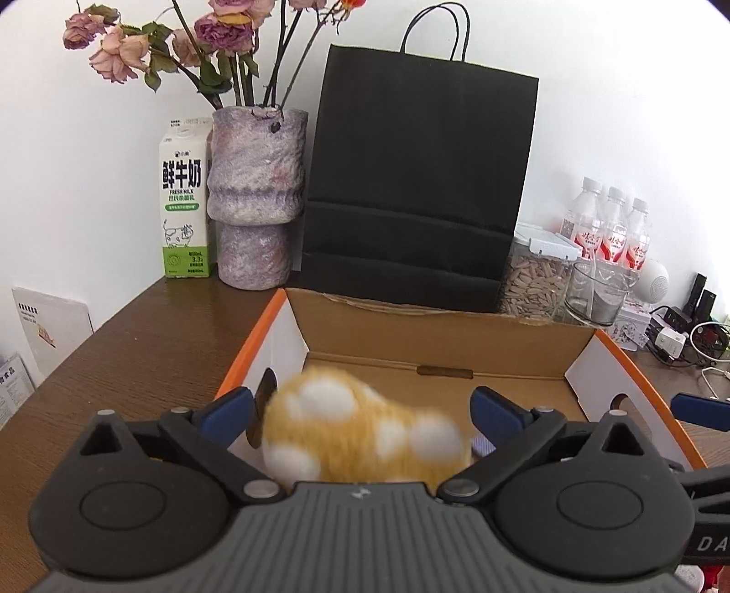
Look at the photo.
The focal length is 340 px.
How far is the black paper bag near (420, 183) from the cardboard box near (438, 329)?
[A] 177 millimeters
[B] 374 millimeters
[C] 84 millimeters
A
The cardboard box near (438, 329) — depth?
[A] 544 millimeters
[B] 948 millimeters
[C] 179 millimeters
[D] 312 millimeters
D
How far away from the viewer does the dark brown wooden table near (137, 347) sit?
[A] 305 millimeters
[B] 154 millimeters
[C] 603 millimeters
A
What depth would a depth sensor at the camera report for the spot at pixel (524, 404)?
[A] 416 millimeters
[B] 586 millimeters
[C] 296 millimeters
[D] 825 millimeters
C
How much deeper does the black paper bag near (420, 183) sit in the image than the yellow plush toy near (361, 438)?
[A] 263 millimeters
[B] 125 millimeters
[C] 1161 millimeters
[D] 552 millimeters
A
Does the camera see the spot at pixel (364, 127) from a shorter distance than the milk carton near (185, 201)?
[A] Yes
[B] No
A
Please tell me the depth of the spot at pixel (239, 43) as seen from the camera.
[A] 252 millimeters
[B] 133 millimeters
[C] 70 millimeters
[D] 37 millimeters
A
